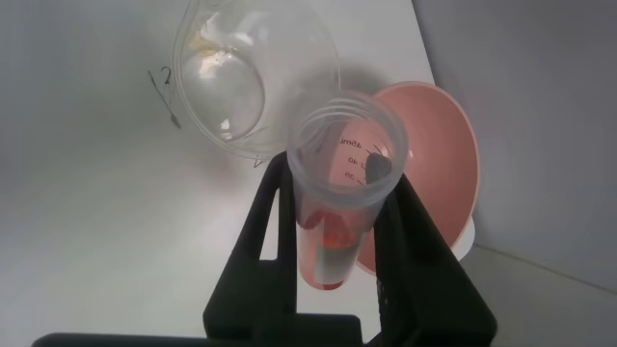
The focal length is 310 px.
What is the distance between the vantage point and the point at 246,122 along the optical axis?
245mm

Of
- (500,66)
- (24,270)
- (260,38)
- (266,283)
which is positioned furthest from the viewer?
(500,66)

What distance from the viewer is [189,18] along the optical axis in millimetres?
221

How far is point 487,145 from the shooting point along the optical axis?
1.052ft

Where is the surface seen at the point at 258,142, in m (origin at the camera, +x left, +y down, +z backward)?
(0.038, -0.028, -0.253)

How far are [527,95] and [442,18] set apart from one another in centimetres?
10.3

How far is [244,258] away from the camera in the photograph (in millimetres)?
79

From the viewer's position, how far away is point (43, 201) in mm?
196

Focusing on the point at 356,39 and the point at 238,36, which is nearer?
the point at 238,36

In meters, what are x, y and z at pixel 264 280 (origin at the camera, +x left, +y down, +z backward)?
(0.010, 0.024, -0.074)

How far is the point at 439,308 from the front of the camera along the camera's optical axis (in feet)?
0.220

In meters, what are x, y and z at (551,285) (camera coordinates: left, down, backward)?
(-0.275, 0.122, -0.346)

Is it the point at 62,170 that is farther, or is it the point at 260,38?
the point at 260,38

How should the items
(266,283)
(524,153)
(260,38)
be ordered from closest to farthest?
(266,283) < (260,38) < (524,153)

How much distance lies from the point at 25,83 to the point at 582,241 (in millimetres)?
455

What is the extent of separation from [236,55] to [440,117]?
17.2 cm

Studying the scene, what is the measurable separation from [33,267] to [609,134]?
0.410 metres

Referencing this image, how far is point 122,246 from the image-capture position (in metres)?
0.218

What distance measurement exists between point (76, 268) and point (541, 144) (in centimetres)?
37.9

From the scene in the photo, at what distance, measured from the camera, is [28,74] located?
185mm

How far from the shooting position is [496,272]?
41.1 cm

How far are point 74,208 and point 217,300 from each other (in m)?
0.189

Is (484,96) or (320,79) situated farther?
(484,96)
